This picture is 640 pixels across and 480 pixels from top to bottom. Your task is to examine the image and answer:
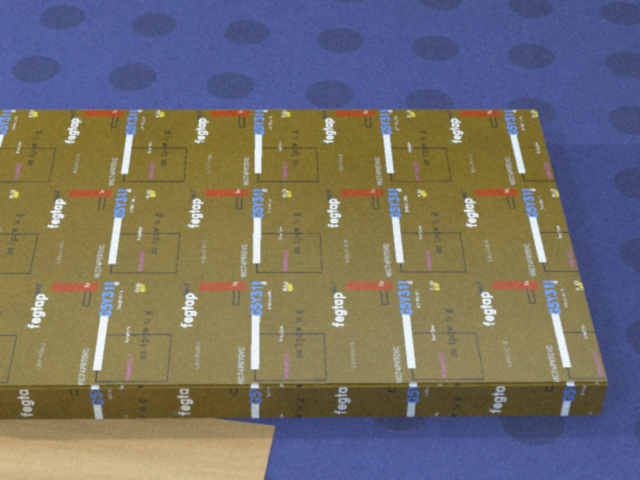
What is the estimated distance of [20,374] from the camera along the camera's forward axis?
44.9 cm

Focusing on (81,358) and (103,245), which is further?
(103,245)

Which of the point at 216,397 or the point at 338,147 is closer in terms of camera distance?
the point at 216,397

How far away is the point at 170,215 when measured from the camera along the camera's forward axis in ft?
1.688

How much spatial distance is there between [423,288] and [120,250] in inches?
4.65

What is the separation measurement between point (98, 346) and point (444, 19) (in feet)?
0.954

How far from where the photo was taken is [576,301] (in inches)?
18.98

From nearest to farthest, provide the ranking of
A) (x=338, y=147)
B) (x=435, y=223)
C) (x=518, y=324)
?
(x=518, y=324) < (x=435, y=223) < (x=338, y=147)

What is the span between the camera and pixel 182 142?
1.807ft

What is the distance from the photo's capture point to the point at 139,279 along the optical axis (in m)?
0.486

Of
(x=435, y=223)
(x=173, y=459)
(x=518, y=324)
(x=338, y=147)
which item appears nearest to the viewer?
(x=173, y=459)

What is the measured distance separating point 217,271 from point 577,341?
0.450 feet

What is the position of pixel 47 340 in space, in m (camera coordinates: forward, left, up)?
(0.461, 0.098, -0.036)

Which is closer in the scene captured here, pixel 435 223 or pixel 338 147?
pixel 435 223

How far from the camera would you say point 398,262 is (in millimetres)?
496

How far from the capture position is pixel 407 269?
0.493 metres

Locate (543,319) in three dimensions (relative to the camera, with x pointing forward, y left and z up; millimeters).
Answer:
(474, -83, -29)

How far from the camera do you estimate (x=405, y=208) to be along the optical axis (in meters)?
0.521

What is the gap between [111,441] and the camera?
449 mm

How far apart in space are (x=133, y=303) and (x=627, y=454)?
0.611ft

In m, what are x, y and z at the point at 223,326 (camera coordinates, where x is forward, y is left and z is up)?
(0.468, 0.035, -0.032)

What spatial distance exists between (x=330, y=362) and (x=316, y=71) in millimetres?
210

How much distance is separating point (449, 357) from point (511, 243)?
69 millimetres
